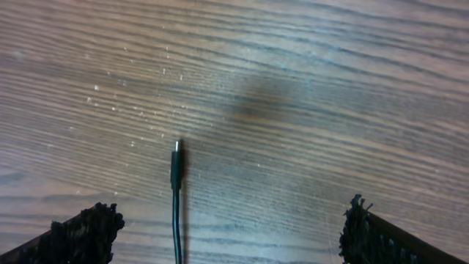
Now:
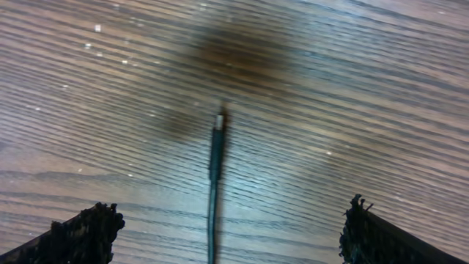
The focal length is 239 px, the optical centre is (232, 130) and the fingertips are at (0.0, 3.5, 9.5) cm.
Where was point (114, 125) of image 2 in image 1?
[105, 154]
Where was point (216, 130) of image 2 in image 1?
[175, 152]
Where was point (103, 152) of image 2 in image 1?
[96, 175]
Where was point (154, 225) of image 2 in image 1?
[135, 236]
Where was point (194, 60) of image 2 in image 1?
[159, 105]
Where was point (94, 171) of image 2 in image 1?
[89, 192]
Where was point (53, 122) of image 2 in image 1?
[60, 154]
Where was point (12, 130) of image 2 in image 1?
[29, 163]
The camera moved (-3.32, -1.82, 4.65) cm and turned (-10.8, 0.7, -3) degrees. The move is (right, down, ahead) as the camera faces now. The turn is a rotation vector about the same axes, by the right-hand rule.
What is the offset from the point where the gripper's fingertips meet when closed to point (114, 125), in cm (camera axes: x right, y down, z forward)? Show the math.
Same point in image 1: (105, 154)
Lens distortion: small
Corrected for the turn = (105, 154) rotated by (10.8, -0.7, 3) degrees = (101, 102)
Parallax in y = 102 - 125 = -23 px
Pixels from centre = 102 - 130 = -28 px
Depth = (focal length * move down - pixels from centre * move ahead) / parallax = (239 * (-1.82) - (-28) * 4.65) / (-23) = (-434.98 - (-130.2)) / (-23) = -304.78 / (-23) = 13.3 cm
Right of the camera = (x - centre x) * depth / focal length = (114 - 232) * 13.3 / 239 = -6.6 cm
Down from the camera = (y - centre y) * depth / focal length = (125 - 130) * 13.3 / 239 = -0.3 cm
From the fingertips = (right, down, depth) - fingertips = (-6.6, -0.3, 13.3) - (0.0, 3.5, 9.5) = (-6.6, -3.8, 3.8) cm
Between the fingers? no
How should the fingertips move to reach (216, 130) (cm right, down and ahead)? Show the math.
Same point in image 1: (175, 152)
Lens distortion: small
Corrected for the turn = (175, 152) rotated by (10.8, -0.7, 3) degrees = (172, 104)
Parallax in x = 172 - 216 = -44 px
Pixels from centre = 172 - 232 = -60 px
Depth = (focal length * move right - pixels from centre * move ahead) / parallax = (239 * (-3.32) - (-60) * 4.65) / (-44) = (-793.48 - (-279)) / (-44) = -514.48 / (-44) = 11.7 cm
Right of the camera = (x - centre x) * depth / focal length = (216 - 232) * 11.7 / 239 = -0.8 cm
Down from the camera = (y - centre y) * depth / focal length = (130 - 130) * 11.7 / 239 = 0.0 cm
From the fingertips = (right, down, depth) - fingertips = (-0.8, 0.0, 11.7) - (0.0, 3.5, 9.5) = (-0.8, -3.5, 2.2) cm
Between the fingers? no
